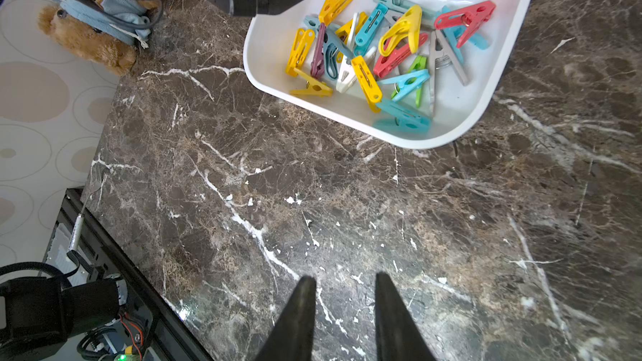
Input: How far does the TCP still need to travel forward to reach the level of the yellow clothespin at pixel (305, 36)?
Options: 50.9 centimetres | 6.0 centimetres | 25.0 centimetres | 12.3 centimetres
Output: 25.0 centimetres
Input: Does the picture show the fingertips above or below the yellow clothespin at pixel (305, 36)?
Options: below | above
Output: below
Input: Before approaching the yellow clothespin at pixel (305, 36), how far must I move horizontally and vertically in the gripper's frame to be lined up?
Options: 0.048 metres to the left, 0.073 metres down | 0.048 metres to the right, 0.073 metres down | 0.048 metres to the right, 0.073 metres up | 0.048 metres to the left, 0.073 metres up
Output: 0.048 metres to the left, 0.073 metres up
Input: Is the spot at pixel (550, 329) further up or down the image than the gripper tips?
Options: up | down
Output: down
